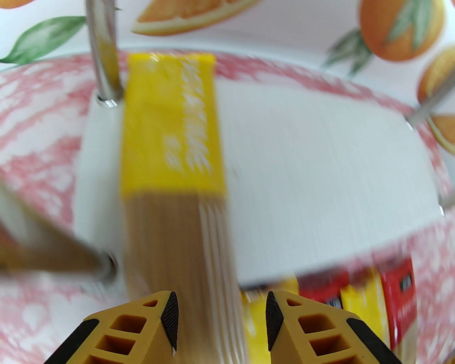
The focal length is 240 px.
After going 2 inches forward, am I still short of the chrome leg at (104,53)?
Yes
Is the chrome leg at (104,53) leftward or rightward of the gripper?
left
